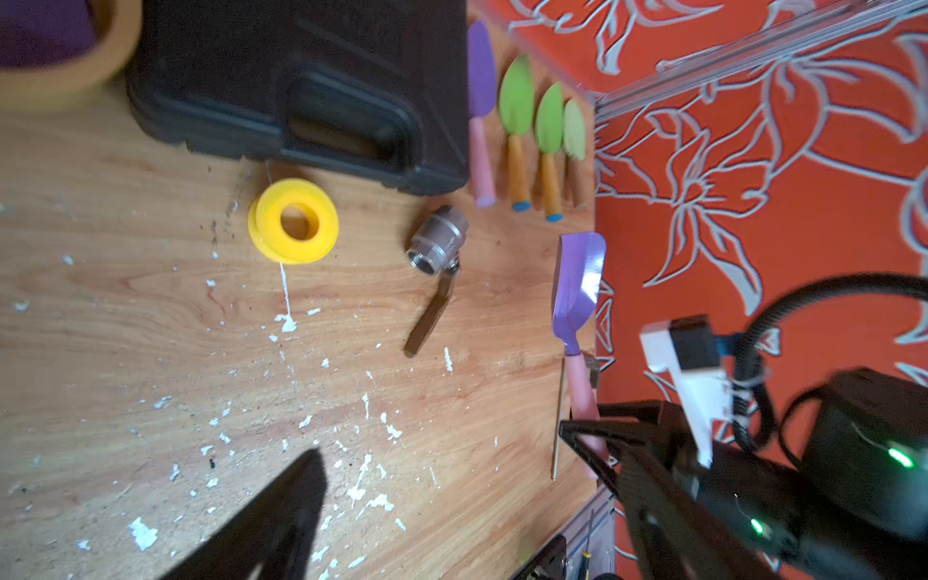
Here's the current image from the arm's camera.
- Could you tell me how far to the left or right the black tool case at column 324, row 83 is from the fingers? Use centimetres. Roughly is fine.
- 10 centimetres left
- Can you confirm the jaws are lined up with the pink handle at column 481, row 176 to within 5.1 centimetres?
- yes
- How much should the end effector move right or left, up or down, and forward or back to get to the purple-bladed shovel at column 481, row 65? Use centimetres. Roughly is fine.
- 2 centimetres right; 13 centimetres up; 41 centimetres forward
- How far into the scene is the black tool case at column 324, row 83, counting from the camera? Use centimetres. Roughly is fine.
- 22 centimetres
- How far in the gripper's pointing direction does the pink handle at column 481, row 176 lie beyond the fingertips? Use centimetres. Roughly is fine.
- 32 centimetres
- Along the hand's up/down axis, how far is the black tool case at column 324, row 83 from the gripper's pointing line? Use centimetres. Roughly is fine.
- 10 centimetres up
